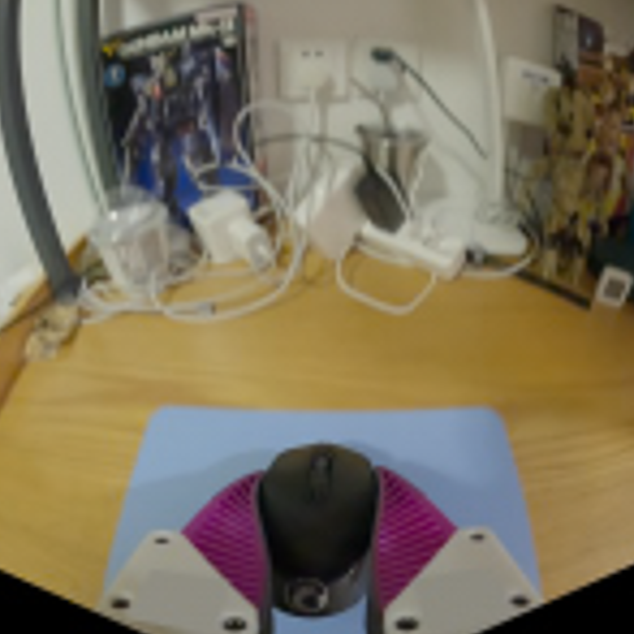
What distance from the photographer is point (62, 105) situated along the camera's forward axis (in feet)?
1.302

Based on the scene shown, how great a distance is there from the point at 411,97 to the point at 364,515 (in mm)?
490

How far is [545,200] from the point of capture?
1.304 ft

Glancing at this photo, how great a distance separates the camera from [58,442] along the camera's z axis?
0.802 ft

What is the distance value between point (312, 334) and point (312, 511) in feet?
0.739

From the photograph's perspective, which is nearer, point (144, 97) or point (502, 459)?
point (502, 459)

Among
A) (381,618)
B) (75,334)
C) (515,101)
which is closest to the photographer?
(381,618)

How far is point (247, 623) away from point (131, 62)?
0.502 meters

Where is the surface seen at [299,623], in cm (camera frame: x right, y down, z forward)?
(-0.9, 16.6, 15.3)

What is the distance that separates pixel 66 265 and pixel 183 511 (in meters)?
0.318

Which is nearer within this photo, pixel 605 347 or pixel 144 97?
pixel 605 347

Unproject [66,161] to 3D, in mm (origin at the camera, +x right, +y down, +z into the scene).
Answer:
(-392, -248, 459)

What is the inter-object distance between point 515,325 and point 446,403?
0.416 ft

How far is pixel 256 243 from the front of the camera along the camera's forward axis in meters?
0.394

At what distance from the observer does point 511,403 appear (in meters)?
0.264

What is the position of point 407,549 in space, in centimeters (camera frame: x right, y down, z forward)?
(2.7, 6.7, 9.2)

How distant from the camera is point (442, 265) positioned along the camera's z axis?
370mm

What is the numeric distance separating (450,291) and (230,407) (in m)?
0.247

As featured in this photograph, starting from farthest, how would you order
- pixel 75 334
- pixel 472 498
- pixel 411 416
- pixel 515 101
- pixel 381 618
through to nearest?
pixel 515 101 > pixel 75 334 > pixel 411 416 > pixel 472 498 > pixel 381 618

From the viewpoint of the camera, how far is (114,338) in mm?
340

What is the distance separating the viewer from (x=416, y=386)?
28.4 centimetres

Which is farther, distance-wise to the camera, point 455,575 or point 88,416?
point 88,416

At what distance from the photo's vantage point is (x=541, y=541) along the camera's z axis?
0.176 metres
